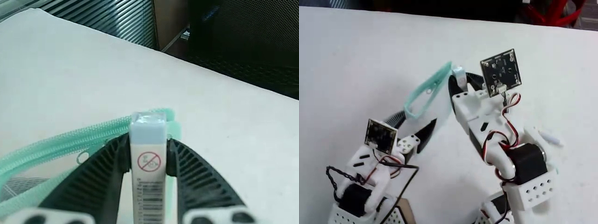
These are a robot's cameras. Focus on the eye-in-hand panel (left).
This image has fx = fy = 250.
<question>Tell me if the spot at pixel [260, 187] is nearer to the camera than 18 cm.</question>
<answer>No</answer>
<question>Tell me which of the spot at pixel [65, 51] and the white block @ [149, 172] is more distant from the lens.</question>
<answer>The spot at pixel [65, 51]</answer>
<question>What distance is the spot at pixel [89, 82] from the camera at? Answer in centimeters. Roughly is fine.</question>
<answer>49 cm</answer>
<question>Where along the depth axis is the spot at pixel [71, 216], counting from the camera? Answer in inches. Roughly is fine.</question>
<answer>3 in</answer>
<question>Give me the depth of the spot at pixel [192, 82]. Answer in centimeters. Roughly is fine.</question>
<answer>48 cm</answer>
